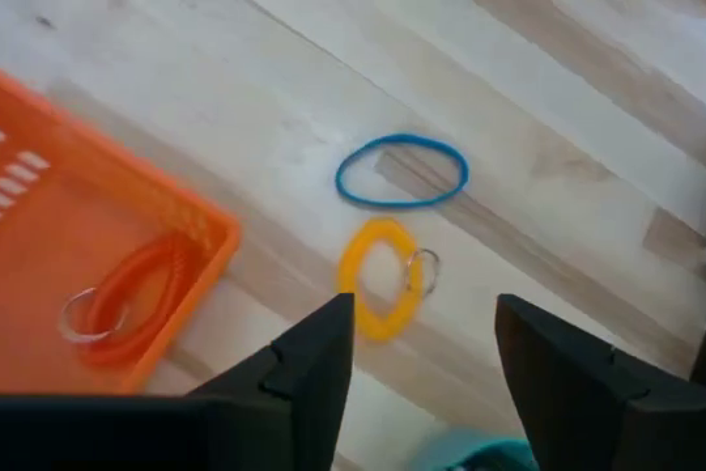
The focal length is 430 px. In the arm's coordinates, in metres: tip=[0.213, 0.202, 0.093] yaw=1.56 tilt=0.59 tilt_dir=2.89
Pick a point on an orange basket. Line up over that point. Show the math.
Orange basket: at (73, 203)
Going straight down, the gripper lands at: (374, 317)
Gap right in the picture ≈ -0.143 m
Gap up in the picture ≈ 0.050 m
Picture right, in the arm's axes = (cos(yaw), sin(yaw)) = (cos(1.56), sin(1.56)) = (0.011, 1.000)
Picture up, in the arm's axes = (-sin(yaw), cos(yaw)) = (-1.000, 0.011)
Move = gap right × picture right + gap up × picture up = -0.143 × (0.011, 1.000) + 0.050 × (-1.000, 0.011) = (-0.052, -0.142) m
New position = tip + move = (0.213, 0.202) + (-0.052, -0.142) = (0.161, 0.060) m
Length of the move = √((-0.052)² + (-0.142)²) = 0.151 m
Lined up to begin with (within 0.02 m)? 0.151 ≥ 0.02, so no
